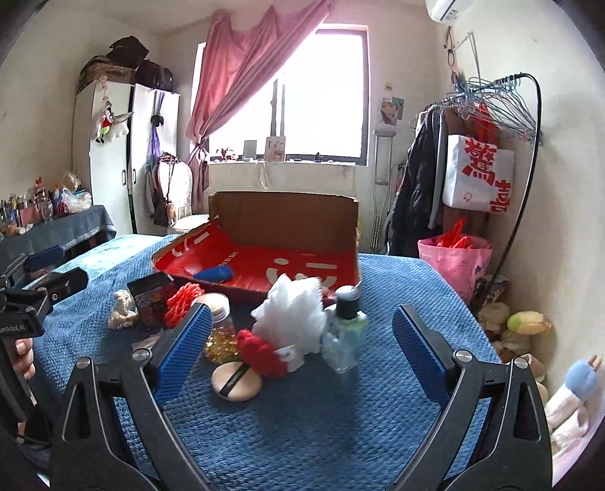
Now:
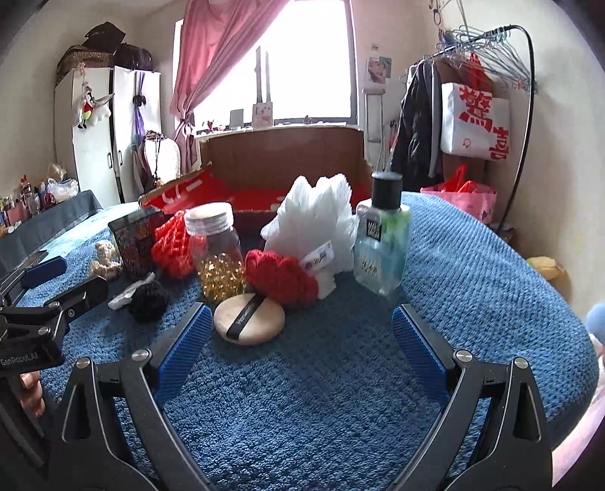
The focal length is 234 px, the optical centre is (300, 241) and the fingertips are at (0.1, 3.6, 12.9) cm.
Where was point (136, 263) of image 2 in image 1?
[150, 319]
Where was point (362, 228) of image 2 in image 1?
[327, 325]
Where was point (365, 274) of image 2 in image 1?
[328, 355]
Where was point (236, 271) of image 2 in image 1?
[230, 343]
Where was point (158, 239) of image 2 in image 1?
[170, 307]
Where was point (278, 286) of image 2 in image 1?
[258, 363]
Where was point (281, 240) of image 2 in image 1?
[265, 327]
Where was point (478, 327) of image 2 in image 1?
[408, 409]
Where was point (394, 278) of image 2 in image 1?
[350, 361]
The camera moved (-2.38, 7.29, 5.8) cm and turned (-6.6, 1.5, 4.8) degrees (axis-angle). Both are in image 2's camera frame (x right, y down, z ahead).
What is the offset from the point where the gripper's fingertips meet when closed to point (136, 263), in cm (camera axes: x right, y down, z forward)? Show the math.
Same point in image 1: (150, 319)
Lens distortion: too large to triangulate
Depth: about 22.0 cm
Right of the camera: about -18.9 cm
Down from the camera: about 2.6 cm
Offset = (right, down, depth) - fingertips = (-18.9, 2.6, 22.0) - (0.1, 3.6, 12.9) = (-19.0, -1.0, 9.1) cm
Between the fingers? no
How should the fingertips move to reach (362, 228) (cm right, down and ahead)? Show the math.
Same point in image 1: (327, 325)
Lens distortion: too large to triangulate
Depth: about 19.6 cm
Right of the camera = (x - centre x) * depth / focal length = (362 - 300) * 19.6 / 234 = 5.2 cm
Down from the camera = (y - centre y) * depth / focal length = (228 - 241) * 19.6 / 234 = -1.1 cm
Offset = (right, down, depth) - fingertips = (5.2, -1.1, 19.6) - (0.1, 3.6, 12.9) = (5.1, -4.7, 6.7) cm
Between the fingers? no
